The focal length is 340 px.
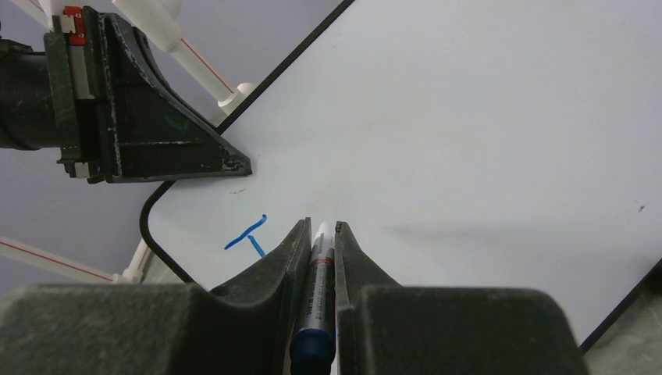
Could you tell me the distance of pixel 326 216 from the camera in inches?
9.55

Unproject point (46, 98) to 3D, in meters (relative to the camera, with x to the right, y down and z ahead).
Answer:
(-0.167, -0.050, 0.192)

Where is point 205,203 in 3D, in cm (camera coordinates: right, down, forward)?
(-9.5, 1.3, 24.3)

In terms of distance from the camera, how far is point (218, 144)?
23.1cm

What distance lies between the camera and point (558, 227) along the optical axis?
9.58 inches

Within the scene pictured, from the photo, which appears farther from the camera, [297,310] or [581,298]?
[581,298]

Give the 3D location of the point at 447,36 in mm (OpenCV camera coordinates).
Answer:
(81, -109, 246)

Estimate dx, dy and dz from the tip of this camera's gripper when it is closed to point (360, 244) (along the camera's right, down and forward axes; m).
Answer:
(0.022, 0.023, 0.093)

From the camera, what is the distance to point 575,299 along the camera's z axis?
24.2 cm

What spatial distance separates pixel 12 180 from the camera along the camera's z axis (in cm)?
56.8

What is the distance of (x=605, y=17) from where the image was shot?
24.8cm

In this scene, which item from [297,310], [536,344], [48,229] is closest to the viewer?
[536,344]

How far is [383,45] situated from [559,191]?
0.166 metres

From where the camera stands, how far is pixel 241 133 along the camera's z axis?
244 millimetres

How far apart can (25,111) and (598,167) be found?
0.374 metres

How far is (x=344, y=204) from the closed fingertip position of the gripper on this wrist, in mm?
94

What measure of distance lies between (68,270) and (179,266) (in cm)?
46.2

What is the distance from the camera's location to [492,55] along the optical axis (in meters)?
0.246

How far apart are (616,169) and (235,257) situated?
28.4cm

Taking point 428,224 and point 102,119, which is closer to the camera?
point 102,119

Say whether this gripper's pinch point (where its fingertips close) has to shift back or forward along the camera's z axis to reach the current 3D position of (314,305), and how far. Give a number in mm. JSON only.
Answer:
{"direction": "back", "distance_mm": 64}

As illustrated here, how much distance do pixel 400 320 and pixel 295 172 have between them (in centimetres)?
21.5

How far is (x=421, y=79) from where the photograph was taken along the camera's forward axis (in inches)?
9.64

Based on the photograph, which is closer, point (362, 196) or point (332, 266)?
point (332, 266)

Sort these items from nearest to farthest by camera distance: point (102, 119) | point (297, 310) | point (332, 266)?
point (297, 310) < point (332, 266) < point (102, 119)

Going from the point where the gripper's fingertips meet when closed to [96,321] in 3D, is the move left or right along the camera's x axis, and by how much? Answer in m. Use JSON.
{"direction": "left", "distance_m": 0.017}

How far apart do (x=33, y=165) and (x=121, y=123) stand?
56.5 cm
